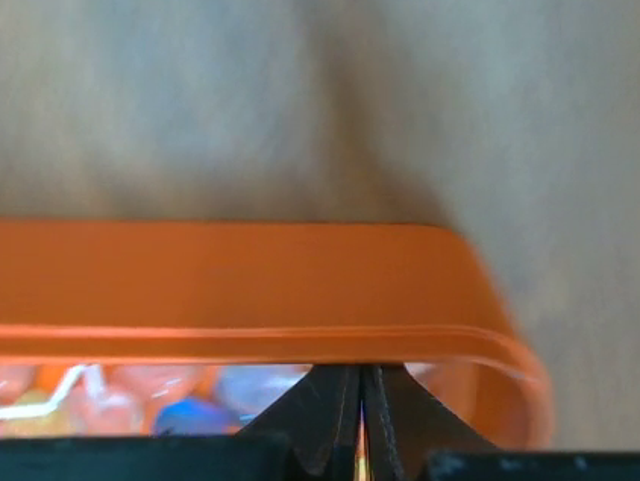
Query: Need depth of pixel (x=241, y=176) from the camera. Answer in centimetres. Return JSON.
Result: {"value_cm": 15.9}
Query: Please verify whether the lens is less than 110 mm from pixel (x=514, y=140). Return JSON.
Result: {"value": false}
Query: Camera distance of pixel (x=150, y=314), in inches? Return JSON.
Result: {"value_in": 4.8}
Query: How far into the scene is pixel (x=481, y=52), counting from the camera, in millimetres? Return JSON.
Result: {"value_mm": 145}
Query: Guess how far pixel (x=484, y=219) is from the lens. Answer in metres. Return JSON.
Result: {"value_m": 0.163}
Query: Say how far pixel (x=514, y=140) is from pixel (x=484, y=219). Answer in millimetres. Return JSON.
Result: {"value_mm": 23}
